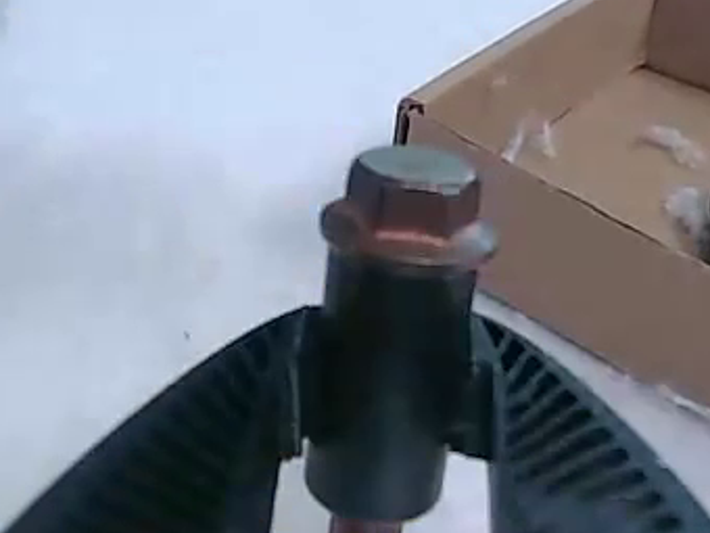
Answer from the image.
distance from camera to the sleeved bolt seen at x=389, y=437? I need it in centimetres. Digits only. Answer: 12.2
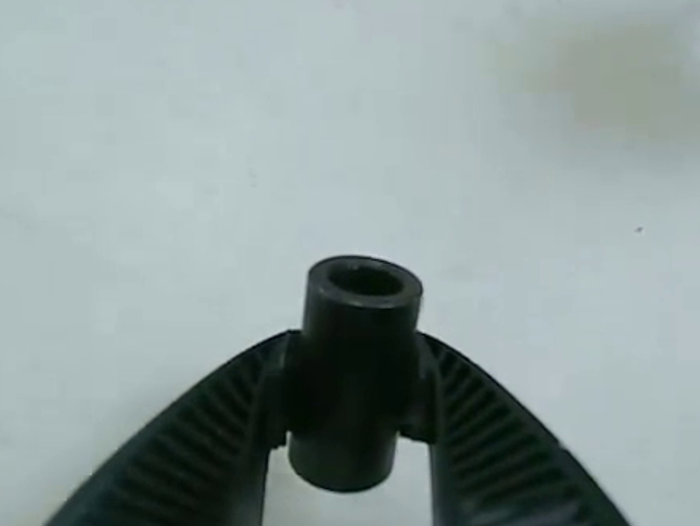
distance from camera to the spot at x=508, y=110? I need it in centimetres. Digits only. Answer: 21.6
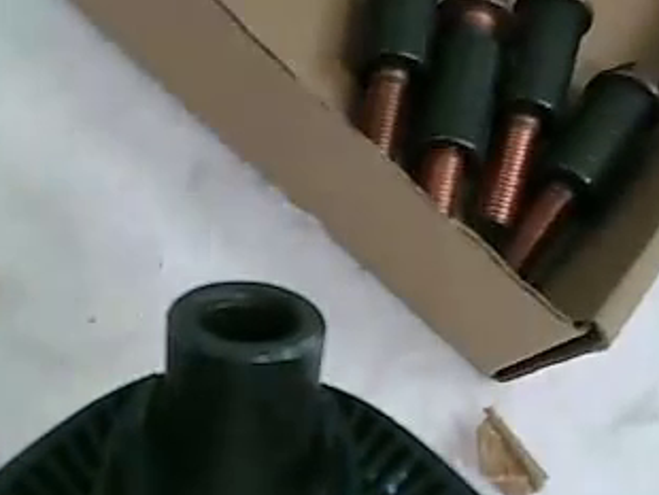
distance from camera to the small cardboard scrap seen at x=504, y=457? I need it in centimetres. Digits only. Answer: 23.0
